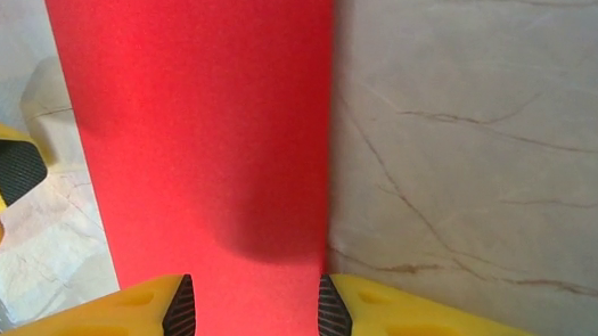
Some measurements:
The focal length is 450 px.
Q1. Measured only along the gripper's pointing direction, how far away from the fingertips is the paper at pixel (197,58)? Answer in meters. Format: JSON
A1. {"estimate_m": 0.022}

